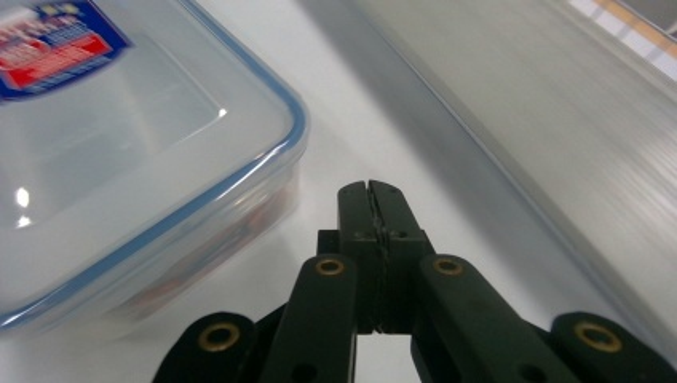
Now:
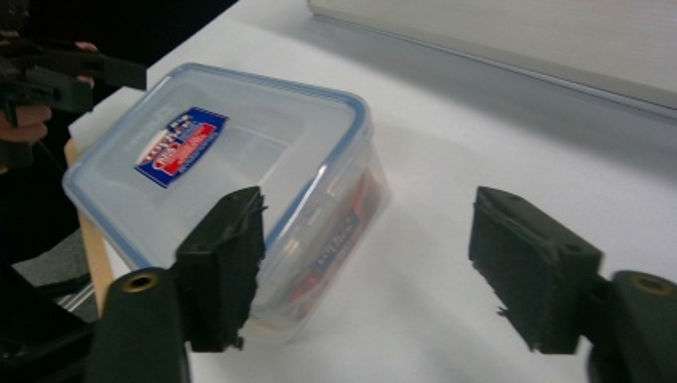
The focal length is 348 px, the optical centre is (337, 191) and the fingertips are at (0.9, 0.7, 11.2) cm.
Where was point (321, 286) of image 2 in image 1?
[179, 290]
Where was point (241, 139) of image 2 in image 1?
[139, 86]
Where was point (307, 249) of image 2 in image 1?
[174, 264]
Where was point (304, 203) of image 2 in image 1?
[192, 217]
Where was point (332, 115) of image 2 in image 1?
[268, 111]
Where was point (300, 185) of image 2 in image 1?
[197, 188]
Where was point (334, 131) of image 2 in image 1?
[263, 134]
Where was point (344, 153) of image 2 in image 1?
[260, 172]
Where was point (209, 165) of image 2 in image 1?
[79, 102]
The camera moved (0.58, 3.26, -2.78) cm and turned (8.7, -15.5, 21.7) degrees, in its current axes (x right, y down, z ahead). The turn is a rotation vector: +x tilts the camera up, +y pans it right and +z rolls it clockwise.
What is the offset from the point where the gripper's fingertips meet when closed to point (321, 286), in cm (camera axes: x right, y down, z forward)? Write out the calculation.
In image 1: (179, 290)
Lens distortion: small
Without the rotation = (179, 290) rotated by (-8.7, 15.5, -21.7) degrees = (330, 375)
Disparity in y = 375 - 286 = 89 px
Pixels from centre = 375 - 191 = 184 px
Depth = (focal length · move down - pixels from centre · move ahead) / disparity = (348 · 3.26 - 184 · (-2.78)) / 89 = (1134.48 - (-511.52)) / 89 = 1646 / 89 = 18.5 cm
Right of the camera = (x - centre x) · depth / focal length = (321 - 337) · 18.5 / 348 = -0.9 cm
Down from the camera = (y - centre y) · depth / focal length = (286 - 191) · 18.5 / 348 = 5.1 cm
Offset = (right, down, depth) - fingertips = (-0.9, 5.1, 18.5) - (0.9, 0.7, 11.2) = (-1.8, 4.4, 7.3) cm
Would closing now pinch that exact spot? no
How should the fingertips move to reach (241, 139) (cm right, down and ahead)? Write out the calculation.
In image 1: (139, 86)
Lens distortion: small
Without the rotation = (139, 86) rotated by (-8.7, 15.5, -21.7) degrees = (238, 202)
Disparity in y = 202 - 139 = 63 px
Pixels from centre = 202 - 191 = 11 px
Depth = (focal length · move down - pixels from centre · move ahead) / disparity = (348 · 3.26 - 11 · (-2.78)) / 63 = (1134.48 - (-30.58)) / 63 = 1165.06 / 63 = 18.5 cm
Right of the camera = (x - centre x) · depth / focal length = (241 - 337) · 18.5 / 348 = -5.1 cm
Down from the camera = (y - centre y) · depth / focal length = (139 - 191) · 18.5 / 348 = -2.8 cm
Offset = (right, down, depth) - fingertips = (-5.1, -2.8, 18.5) - (0.9, 0.7, 11.2) = (-6.0, -3.5, 7.3) cm
Would closing now pinch that exact spot? no
